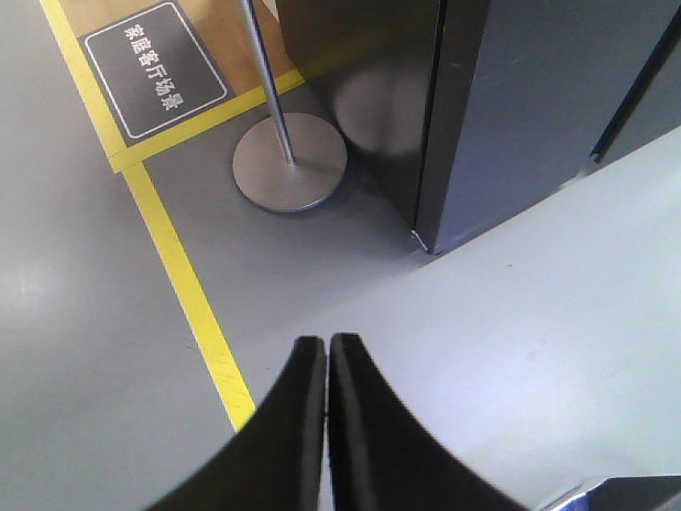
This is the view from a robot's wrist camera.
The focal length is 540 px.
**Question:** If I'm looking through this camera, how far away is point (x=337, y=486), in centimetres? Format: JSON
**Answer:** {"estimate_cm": 10.4}

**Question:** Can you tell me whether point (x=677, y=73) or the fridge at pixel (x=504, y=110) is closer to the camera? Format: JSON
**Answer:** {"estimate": "fridge at pixel (x=504, y=110)"}

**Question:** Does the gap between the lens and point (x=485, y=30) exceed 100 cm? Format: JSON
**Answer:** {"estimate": false}

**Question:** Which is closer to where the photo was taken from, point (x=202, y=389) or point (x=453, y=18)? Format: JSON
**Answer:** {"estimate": "point (x=453, y=18)"}

